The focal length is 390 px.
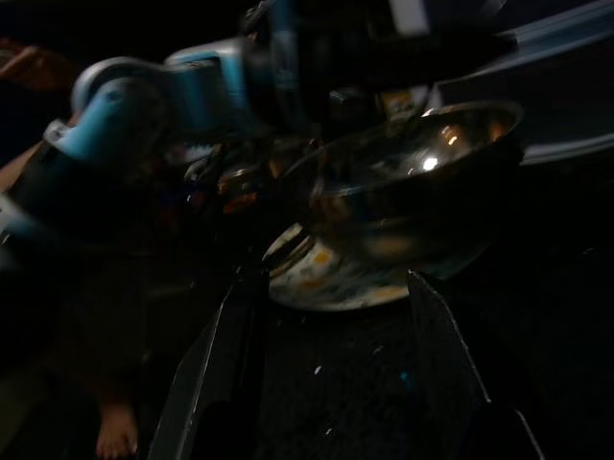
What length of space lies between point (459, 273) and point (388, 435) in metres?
0.11

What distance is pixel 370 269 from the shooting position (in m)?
0.26

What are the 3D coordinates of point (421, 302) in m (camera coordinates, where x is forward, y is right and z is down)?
(0.100, 0.030, 0.021)

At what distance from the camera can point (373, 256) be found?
245mm

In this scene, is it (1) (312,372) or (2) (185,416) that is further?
(1) (312,372)

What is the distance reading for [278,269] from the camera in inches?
12.61

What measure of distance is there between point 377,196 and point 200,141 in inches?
4.45

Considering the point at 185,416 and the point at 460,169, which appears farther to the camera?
the point at 460,169

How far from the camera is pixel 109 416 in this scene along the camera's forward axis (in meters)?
0.92

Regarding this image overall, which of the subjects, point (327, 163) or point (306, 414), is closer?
point (306, 414)

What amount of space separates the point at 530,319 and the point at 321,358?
4.11 inches

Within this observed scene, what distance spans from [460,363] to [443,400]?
0.01 meters

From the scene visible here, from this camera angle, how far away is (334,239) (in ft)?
0.80

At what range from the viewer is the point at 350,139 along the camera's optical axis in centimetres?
33.2

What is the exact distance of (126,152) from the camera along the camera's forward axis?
0.22 metres

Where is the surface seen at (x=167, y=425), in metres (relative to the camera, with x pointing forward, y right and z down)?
(0.063, -0.022, 0.033)

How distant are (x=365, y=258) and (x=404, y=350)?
0.07m

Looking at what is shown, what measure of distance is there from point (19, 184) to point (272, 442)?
188 millimetres

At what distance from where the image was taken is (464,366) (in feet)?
0.24

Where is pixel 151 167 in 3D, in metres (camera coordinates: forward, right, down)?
(0.232, -0.090, -0.032)

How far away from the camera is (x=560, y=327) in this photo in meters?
0.17

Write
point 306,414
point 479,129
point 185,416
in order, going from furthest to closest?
point 479,129, point 306,414, point 185,416

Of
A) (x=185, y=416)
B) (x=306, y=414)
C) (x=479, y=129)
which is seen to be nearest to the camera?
(x=185, y=416)
